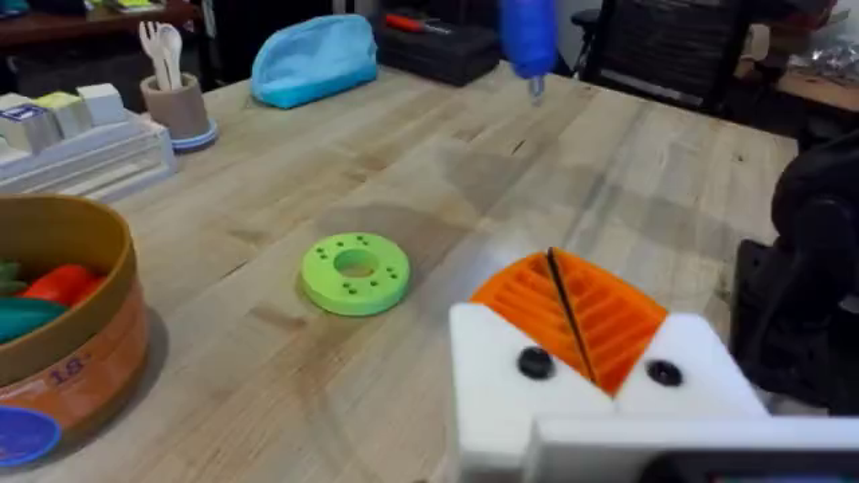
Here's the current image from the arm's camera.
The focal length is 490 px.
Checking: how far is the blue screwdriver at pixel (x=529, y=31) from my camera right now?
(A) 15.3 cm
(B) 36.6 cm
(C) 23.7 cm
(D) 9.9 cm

B

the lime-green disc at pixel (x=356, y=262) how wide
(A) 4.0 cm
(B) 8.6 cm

B

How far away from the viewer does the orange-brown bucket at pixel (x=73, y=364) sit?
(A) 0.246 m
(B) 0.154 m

A

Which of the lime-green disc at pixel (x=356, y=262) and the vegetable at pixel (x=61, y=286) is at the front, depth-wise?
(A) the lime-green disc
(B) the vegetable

B

